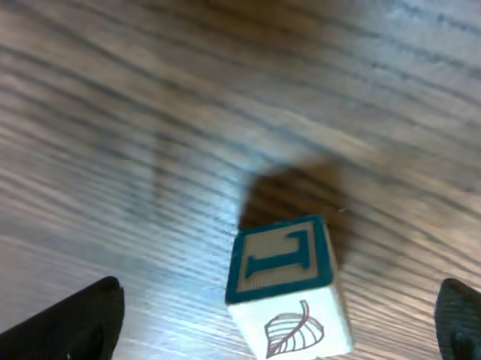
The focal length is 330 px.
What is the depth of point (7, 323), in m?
0.140
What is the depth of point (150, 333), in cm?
14.2
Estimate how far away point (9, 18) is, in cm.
7.9
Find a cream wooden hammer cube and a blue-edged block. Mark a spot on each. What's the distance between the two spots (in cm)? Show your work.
Cream wooden hammer cube: at (284, 300), depth ≈ 8.4 cm
Blue-edged block: at (284, 264), depth ≈ 9.2 cm
Difference in the image plane ≈ 0.7 cm
Depth difference = 9.2 - 8.4 = 0.8 cm
Total distance = √(difference in the image plane² + depth difference²) = √(0.7² + 0.8²) = 1.1 cm
